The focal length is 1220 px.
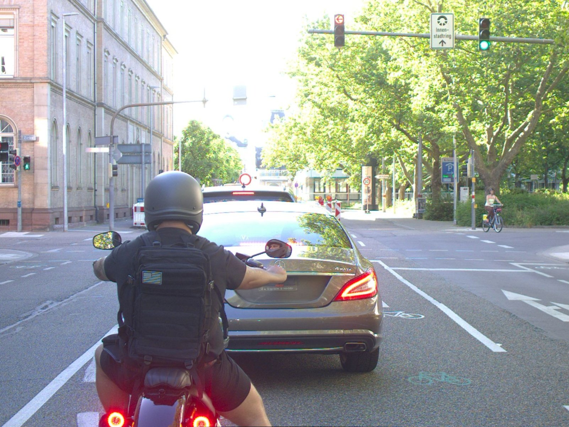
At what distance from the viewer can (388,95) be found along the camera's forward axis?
2771 inches

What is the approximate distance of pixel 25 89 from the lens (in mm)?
48365

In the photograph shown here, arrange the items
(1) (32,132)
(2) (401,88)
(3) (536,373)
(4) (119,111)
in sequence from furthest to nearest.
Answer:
(2) (401,88)
(4) (119,111)
(1) (32,132)
(3) (536,373)

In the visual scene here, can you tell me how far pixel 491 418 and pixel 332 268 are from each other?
1.72 meters

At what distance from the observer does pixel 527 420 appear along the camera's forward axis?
8416 mm

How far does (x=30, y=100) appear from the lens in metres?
48.3

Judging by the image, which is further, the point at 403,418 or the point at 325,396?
the point at 325,396

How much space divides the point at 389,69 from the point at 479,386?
61.1 m

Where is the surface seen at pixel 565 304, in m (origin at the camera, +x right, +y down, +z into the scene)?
(3.97, 1.27, 17.18)

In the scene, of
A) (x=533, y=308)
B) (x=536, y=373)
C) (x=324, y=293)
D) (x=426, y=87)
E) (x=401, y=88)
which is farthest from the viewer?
(x=401, y=88)

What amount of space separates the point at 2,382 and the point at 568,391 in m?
4.57

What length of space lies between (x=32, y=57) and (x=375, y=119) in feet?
102

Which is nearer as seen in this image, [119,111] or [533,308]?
[533,308]

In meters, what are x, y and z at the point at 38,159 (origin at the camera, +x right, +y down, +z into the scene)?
(-9.68, -2.12, 48.10)

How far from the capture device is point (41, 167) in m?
48.2

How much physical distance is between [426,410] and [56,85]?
1629 inches

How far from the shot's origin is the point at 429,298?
17.8m

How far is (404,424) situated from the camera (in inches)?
321

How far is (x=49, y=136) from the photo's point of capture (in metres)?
48.2

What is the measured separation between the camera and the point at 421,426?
807 cm

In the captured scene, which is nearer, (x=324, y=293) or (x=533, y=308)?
(x=324, y=293)

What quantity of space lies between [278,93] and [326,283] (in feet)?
140

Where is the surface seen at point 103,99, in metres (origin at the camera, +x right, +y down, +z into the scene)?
(-8.72, -5.46, 58.63)
